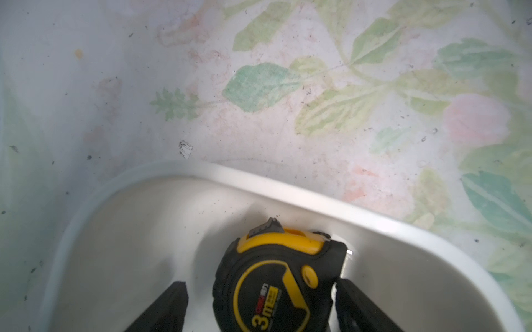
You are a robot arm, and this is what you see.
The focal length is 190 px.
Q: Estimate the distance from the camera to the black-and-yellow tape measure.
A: approximately 0.084 metres
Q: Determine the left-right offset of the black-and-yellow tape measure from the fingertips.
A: right by 0.007 metres
